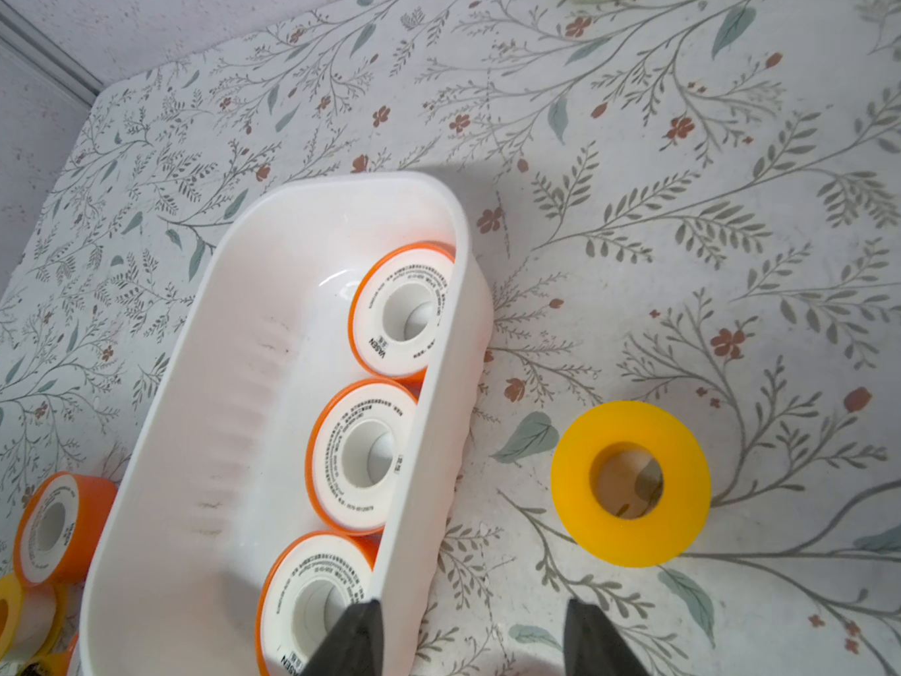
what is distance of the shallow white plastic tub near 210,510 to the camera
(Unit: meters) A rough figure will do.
Roughly 0.26 m.
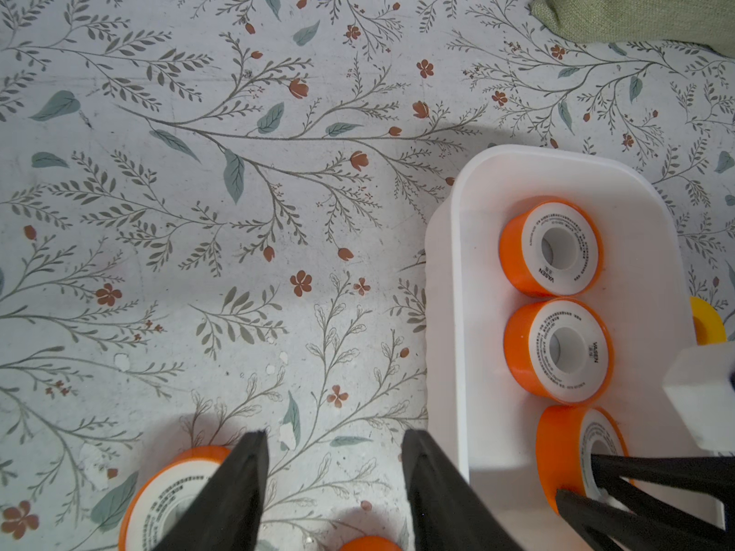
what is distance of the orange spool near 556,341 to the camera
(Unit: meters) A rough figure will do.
Roughly 0.23 m.
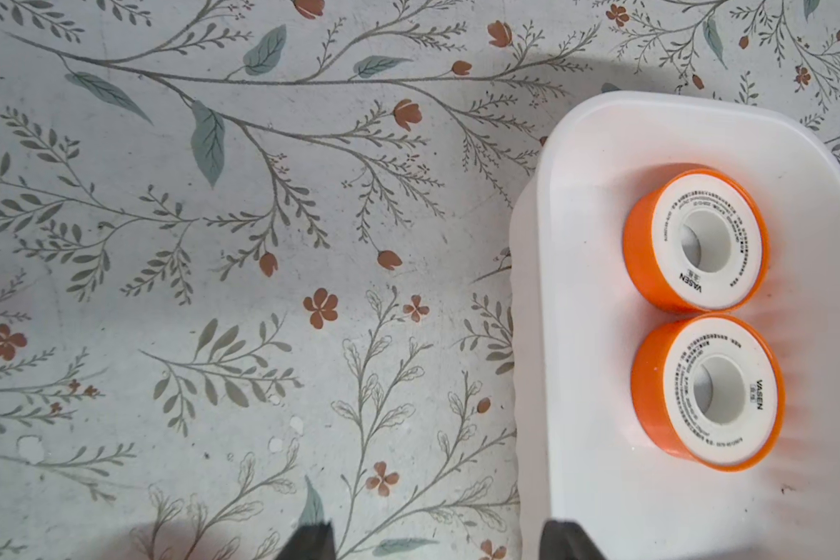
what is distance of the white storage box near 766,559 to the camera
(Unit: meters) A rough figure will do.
Roughly 0.24 m.
